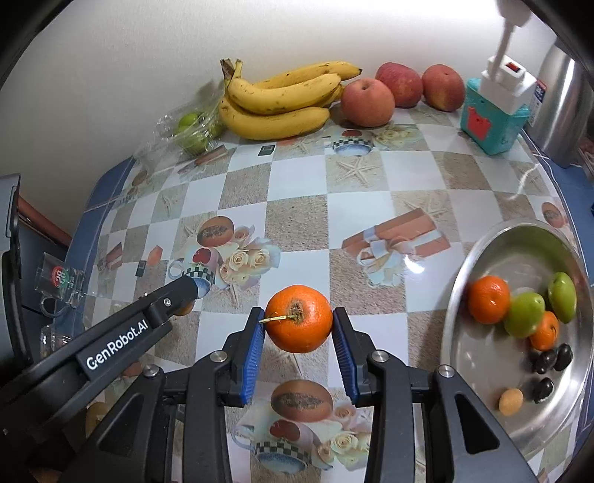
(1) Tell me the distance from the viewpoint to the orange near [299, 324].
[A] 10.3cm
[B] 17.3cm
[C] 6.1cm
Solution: A
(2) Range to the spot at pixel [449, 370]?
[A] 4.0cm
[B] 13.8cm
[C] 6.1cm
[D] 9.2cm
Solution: C
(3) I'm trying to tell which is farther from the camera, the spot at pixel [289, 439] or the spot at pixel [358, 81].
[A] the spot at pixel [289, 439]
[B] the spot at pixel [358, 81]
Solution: B
